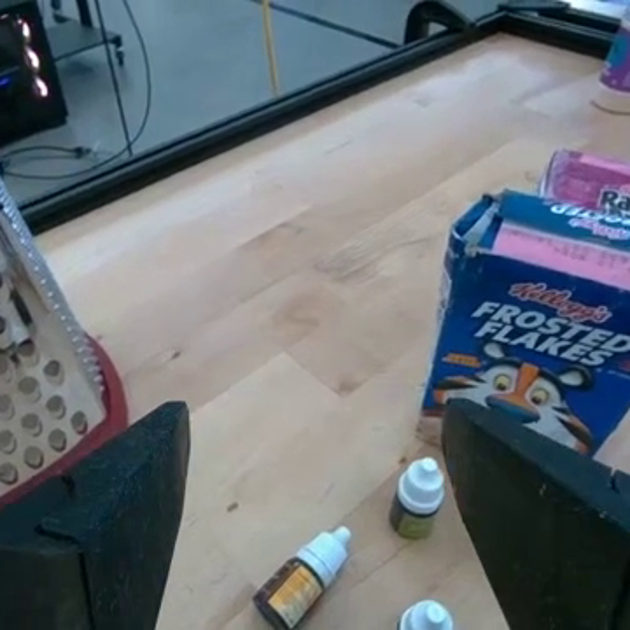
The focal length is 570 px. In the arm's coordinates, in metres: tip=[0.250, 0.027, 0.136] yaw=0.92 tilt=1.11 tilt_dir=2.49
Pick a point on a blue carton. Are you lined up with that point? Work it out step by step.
Blue carton: pixel (564, 333)
Where the gripper would land if lowered vertically: below the image
Gap right in the image ≈ 0.097 m
Gap up in the image ≈ 0.071 m
Image right, in the arm's axes = (cos(yaw), sin(yaw)) = (cos(0.92), sin(0.92)) = (0.606, 0.796)
Image up, in the arm's axes = (-sin(yaw), cos(yaw)) = (-0.796, 0.606)
Move = gap right × image right + gap up × image up = 0.097 × (0.606, 0.796) + 0.071 × (-0.796, 0.606) = (0.002, 0.120) m
Target = tip + move = (0.250, 0.027) + (0.002, 0.120) = (0.252, 0.147) m
Distance to move = √(0.002² + 0.120²) = 0.120 m
Lined up (within 0.02 m)? 0.120 ≥ 0.02, so no
